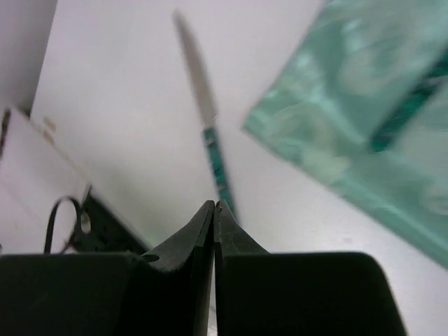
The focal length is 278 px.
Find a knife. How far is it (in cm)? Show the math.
Pixel: (203, 105)
Edge pixels: (183, 17), (232, 214)
Apparent size = √((232 - 183)² + (214 - 17)²) = 203 px
Real size ≈ 19.1 cm
Distance = focal length · real size / apparent size = 278 · 19.1 / 203 = 26.2 cm
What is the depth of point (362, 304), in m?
0.030
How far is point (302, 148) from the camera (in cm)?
22.9
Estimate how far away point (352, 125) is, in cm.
20.8
